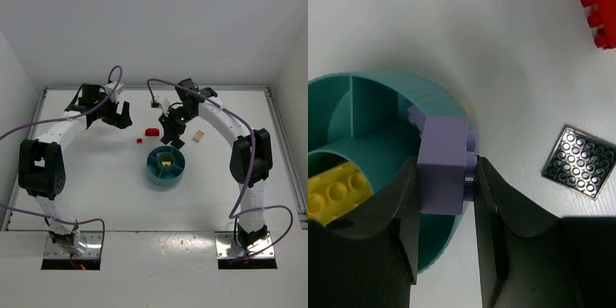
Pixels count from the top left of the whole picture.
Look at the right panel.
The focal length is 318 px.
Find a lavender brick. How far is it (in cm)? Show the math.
Location: (441, 155)
Endpoints: (439, 214), (444, 116)
Size in the image = sqrt((444 - 439)^2 + (214 - 116)^2) = 98 px
Actual size ≈ 4.4 cm
Distance = focal length * actual size / size in the image = 318 * 4.4 / 98 = 14.3 cm
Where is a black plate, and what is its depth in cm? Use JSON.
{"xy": [582, 162], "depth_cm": 25.9}
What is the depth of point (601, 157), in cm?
25.3
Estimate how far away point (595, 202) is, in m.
0.263
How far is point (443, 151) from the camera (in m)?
0.132
